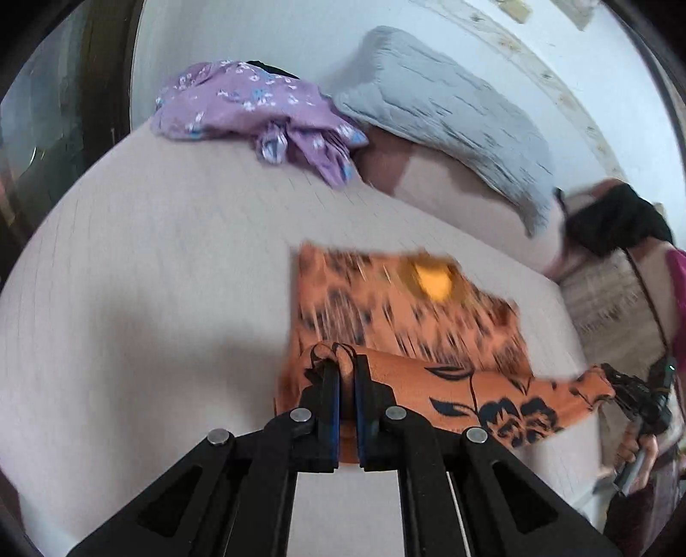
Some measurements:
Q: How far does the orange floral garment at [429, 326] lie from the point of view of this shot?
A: Around 349 mm.
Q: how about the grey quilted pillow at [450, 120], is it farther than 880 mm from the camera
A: no
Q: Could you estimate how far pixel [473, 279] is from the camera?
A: 524 mm or so.
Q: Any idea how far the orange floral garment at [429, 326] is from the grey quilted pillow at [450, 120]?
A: About 404 mm, straight-line.
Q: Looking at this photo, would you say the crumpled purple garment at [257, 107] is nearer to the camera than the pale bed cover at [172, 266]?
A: no
